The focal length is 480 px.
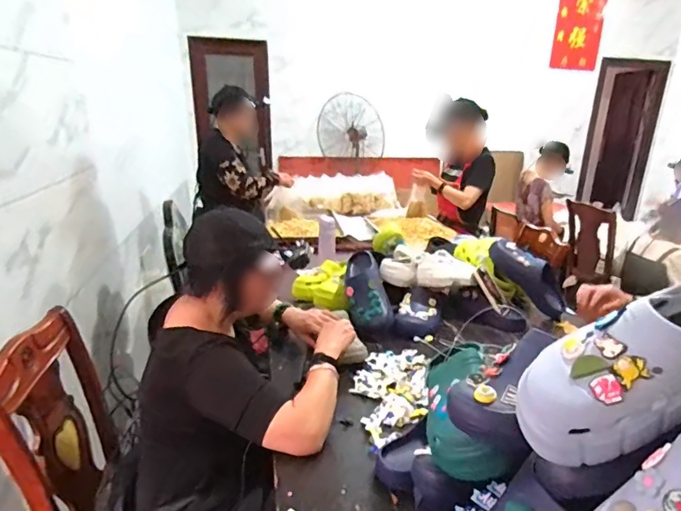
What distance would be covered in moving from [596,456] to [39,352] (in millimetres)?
1180

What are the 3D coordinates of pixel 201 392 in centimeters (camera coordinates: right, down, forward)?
(-31.1, 31.3, 108.6)

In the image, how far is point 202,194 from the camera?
7.586 feet

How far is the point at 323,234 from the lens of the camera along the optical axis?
1.80m

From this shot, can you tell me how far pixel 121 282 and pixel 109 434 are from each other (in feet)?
3.64

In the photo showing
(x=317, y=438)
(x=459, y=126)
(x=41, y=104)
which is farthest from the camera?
(x=459, y=126)

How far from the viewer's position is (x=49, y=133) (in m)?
1.64

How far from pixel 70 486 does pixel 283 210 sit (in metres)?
1.52

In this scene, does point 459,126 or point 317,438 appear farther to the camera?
point 459,126

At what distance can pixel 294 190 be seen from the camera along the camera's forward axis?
9.701 ft

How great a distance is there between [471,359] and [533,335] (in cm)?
10.8

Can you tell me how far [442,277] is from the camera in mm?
1390

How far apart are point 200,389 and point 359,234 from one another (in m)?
1.48

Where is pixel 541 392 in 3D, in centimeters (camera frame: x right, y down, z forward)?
(18.2, 12.4, 41.6)

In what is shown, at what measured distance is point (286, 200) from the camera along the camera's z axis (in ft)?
9.12

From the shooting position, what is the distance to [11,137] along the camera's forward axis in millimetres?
1428

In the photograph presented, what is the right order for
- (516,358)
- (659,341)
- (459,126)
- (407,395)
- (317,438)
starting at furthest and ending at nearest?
1. (459,126)
2. (407,395)
3. (317,438)
4. (516,358)
5. (659,341)

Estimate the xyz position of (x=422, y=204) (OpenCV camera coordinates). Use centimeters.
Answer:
(41.9, -24.7, 242.0)

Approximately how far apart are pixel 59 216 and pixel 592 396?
1784mm

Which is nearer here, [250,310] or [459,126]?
[250,310]

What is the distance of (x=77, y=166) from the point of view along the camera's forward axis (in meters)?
1.93

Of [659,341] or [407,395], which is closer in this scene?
[659,341]

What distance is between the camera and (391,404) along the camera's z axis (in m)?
1.00
